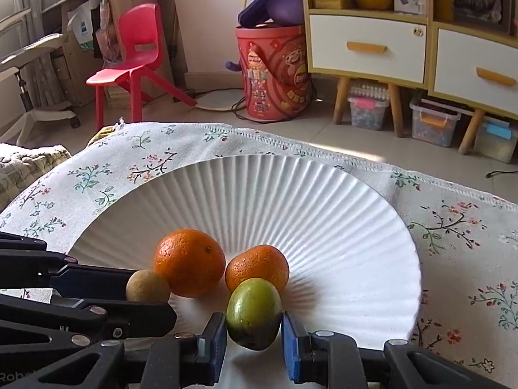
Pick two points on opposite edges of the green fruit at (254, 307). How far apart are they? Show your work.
Real span ~ 3.0 cm
Edges: (245, 347), (262, 279)
Apparent span = sqrt((262 - 245)**2 + (347 - 279)**2) = 70 px
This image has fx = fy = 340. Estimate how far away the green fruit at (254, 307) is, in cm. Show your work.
Distance = focal length * real span / apparent span = 340 * 3.0 / 70 = 14.6 cm
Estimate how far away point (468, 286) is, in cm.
19.2
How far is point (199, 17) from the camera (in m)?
1.290
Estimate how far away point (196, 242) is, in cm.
19.0
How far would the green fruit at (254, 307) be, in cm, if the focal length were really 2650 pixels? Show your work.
Distance = focal length * real span / apparent span = 2650 * 3.0 / 70 = 113.6 cm
